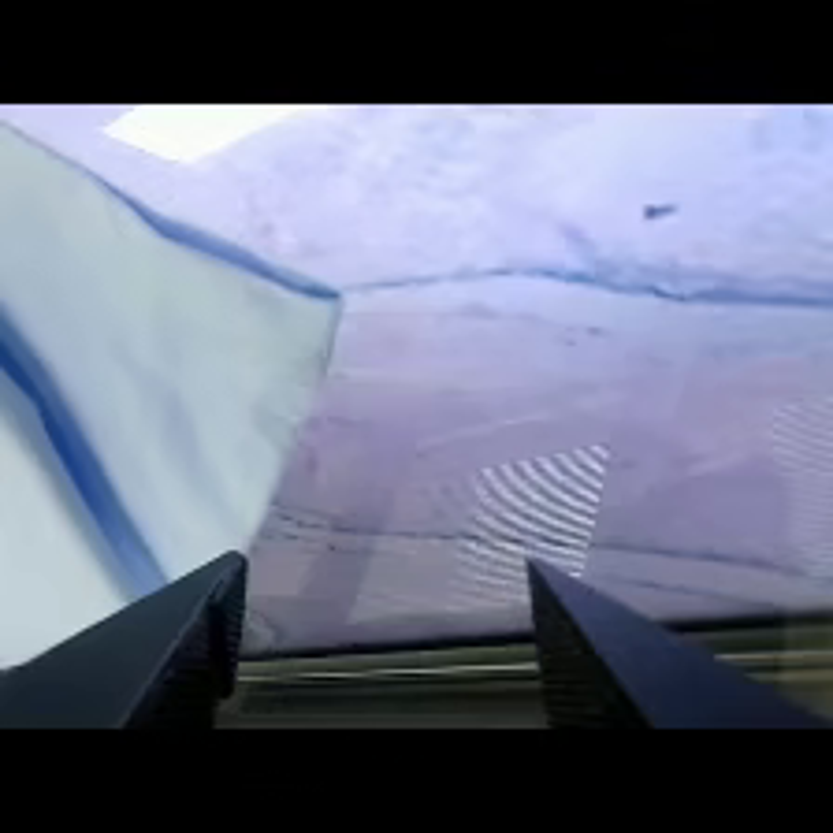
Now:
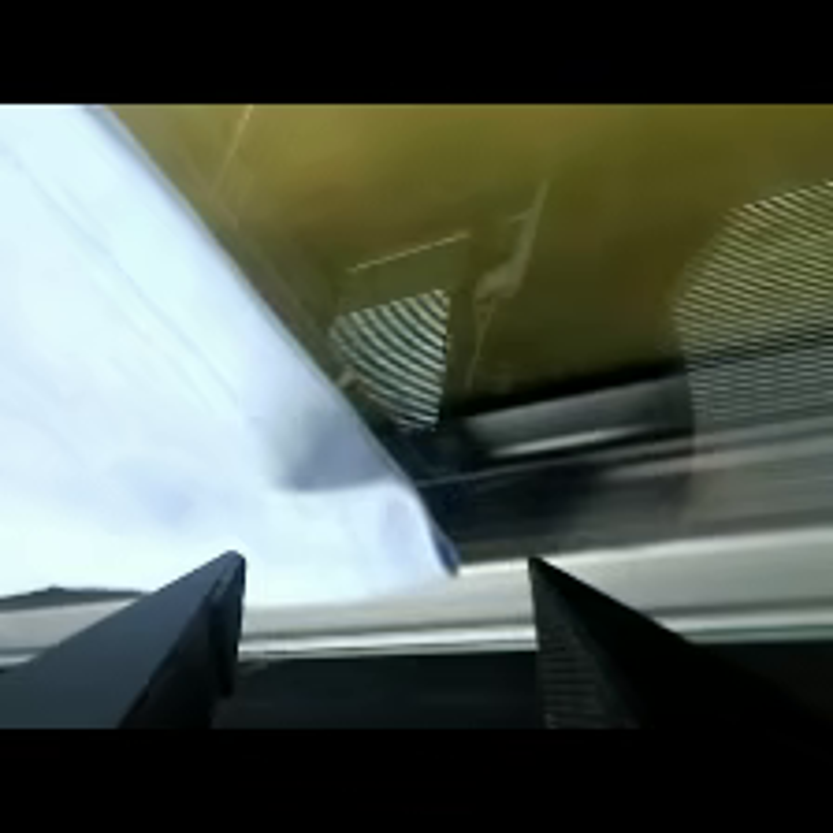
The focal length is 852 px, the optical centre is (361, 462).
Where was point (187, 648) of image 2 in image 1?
on the gripper
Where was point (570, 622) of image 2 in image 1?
on the gripper
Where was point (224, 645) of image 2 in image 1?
on the gripper
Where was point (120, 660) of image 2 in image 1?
on the gripper
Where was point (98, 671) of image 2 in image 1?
on the gripper
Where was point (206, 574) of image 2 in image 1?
on the gripper
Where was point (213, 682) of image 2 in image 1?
on the gripper
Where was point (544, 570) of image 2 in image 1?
on the gripper
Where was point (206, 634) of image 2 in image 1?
on the gripper
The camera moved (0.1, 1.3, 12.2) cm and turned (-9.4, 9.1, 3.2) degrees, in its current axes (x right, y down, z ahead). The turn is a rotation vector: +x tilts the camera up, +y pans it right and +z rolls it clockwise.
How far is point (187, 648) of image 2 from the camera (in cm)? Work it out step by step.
In image 1: it moves with the camera, so can't triangulate
Estimated depth ≈ 13.3 cm
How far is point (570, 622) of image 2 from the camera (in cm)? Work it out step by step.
In image 1: it moves with the camera, so can't triangulate
Estimated depth ≈ 13.7 cm
